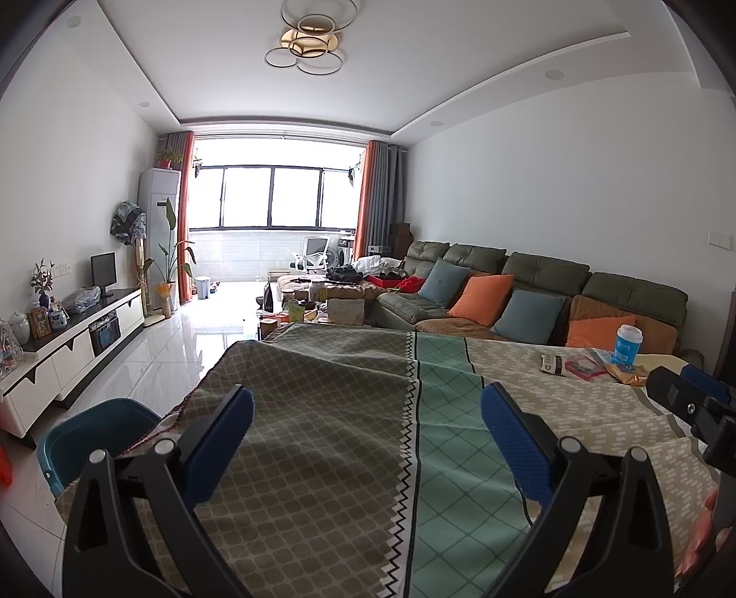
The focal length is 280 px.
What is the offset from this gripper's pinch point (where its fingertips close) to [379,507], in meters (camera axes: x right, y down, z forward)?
(0.007, 0.096, 0.018)

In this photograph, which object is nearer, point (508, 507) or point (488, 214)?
point (508, 507)

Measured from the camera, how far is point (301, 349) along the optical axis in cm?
37.7

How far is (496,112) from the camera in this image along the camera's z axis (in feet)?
6.694

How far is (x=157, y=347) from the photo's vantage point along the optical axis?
6.025 feet

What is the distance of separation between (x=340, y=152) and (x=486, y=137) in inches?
95.77

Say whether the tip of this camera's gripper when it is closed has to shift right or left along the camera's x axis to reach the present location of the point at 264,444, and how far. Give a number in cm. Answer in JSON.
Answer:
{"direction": "left", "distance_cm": 8.0}

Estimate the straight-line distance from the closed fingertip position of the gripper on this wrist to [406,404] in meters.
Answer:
0.168

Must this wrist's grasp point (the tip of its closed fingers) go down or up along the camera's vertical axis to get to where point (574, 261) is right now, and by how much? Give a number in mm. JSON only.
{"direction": "up", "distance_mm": 325}

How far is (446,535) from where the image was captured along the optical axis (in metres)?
0.126

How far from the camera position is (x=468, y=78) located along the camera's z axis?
171.8cm

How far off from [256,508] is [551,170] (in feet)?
7.683

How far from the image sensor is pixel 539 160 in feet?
5.568

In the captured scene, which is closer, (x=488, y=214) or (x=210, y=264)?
(x=488, y=214)

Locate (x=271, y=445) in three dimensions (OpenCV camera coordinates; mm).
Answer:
(-75, 107, 188)

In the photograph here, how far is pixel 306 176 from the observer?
4547 mm

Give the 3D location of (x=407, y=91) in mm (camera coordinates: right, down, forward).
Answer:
(367, -2051, 2132)

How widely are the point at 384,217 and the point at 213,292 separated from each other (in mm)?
2653

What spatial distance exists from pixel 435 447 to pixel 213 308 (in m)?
3.349

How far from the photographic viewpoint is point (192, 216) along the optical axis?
12.951ft

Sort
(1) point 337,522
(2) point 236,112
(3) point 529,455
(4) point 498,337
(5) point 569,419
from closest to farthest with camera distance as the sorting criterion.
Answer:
(3) point 529,455 < (1) point 337,522 < (5) point 569,419 < (4) point 498,337 < (2) point 236,112

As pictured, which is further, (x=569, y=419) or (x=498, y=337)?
(x=498, y=337)

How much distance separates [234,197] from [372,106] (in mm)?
2880

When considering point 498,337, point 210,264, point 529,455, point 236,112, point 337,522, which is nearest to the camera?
point 529,455

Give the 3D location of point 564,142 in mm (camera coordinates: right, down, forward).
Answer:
(1423, -1186, 1445)

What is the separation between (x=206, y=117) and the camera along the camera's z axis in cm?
240.7

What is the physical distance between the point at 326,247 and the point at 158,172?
2639 mm
